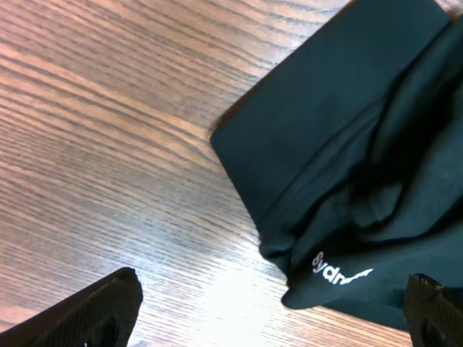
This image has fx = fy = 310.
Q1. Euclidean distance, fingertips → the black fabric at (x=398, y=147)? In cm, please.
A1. 14.1 cm.

